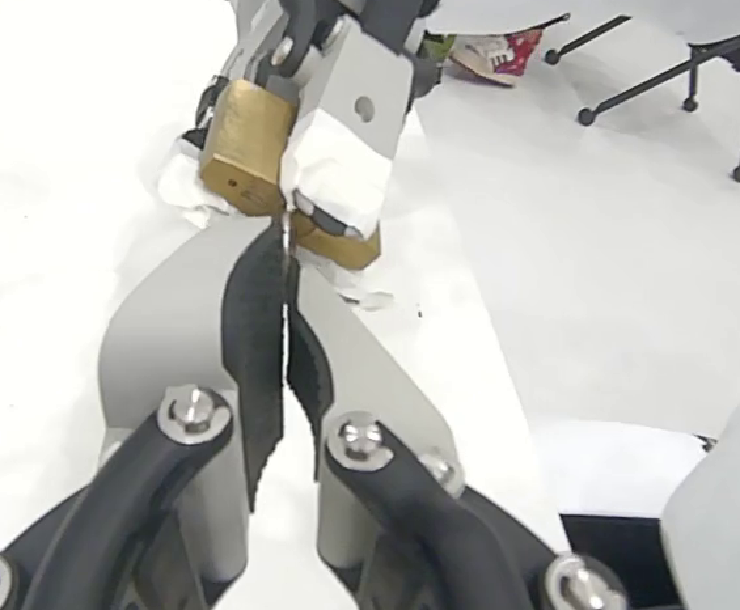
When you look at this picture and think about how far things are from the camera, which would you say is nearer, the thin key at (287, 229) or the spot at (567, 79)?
thin key at (287, 229)
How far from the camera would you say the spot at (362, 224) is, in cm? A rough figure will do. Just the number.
13
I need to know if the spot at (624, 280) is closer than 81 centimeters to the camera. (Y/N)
N
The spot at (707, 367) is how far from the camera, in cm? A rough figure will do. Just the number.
162
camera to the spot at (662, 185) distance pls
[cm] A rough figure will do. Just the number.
223
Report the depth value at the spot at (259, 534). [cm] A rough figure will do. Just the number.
27
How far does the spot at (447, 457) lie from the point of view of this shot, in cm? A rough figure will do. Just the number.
9
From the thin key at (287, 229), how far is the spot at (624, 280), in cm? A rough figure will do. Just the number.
175
